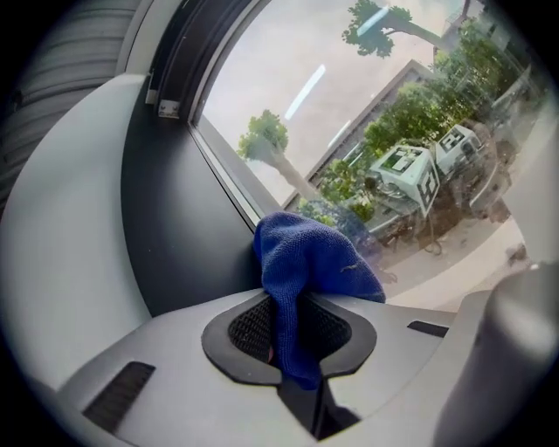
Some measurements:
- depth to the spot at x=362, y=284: 8cm
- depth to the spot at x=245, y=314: 6cm
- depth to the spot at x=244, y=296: 8cm
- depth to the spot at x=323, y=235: 9cm
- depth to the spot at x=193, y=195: 12cm
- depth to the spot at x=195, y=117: 20cm
